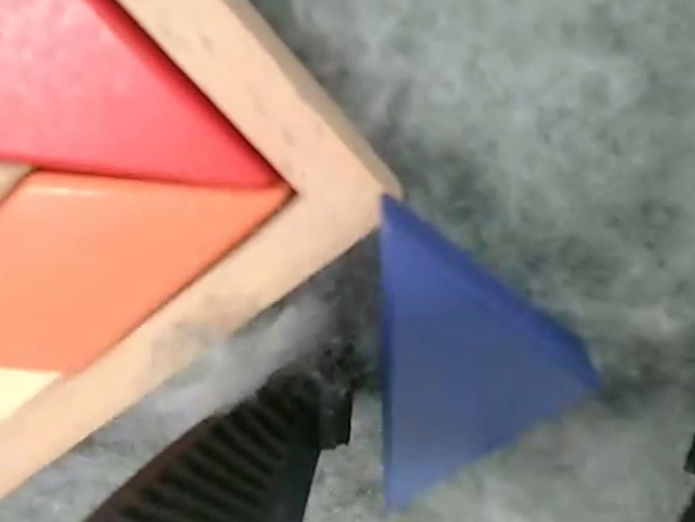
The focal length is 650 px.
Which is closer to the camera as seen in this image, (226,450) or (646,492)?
(226,450)

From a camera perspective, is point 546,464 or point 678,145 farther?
point 546,464

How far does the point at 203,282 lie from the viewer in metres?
0.095

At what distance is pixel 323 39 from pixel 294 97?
0.011 m

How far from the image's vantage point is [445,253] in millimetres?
88

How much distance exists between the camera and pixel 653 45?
0.270 ft

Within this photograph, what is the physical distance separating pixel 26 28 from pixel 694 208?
0.091 m

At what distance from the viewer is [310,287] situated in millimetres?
106

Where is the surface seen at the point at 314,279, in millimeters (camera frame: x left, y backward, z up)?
(5, -105, -3)

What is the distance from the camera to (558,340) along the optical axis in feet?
0.318

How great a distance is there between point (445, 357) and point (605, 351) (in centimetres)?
3.1

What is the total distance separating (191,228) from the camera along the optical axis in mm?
90

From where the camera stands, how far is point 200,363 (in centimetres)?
11.6

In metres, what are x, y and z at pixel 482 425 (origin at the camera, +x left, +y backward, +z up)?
(-0.021, -0.101, -0.026)

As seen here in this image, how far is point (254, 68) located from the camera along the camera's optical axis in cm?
7.9

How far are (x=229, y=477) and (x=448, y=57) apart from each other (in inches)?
2.53

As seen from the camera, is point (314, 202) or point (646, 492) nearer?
point (314, 202)
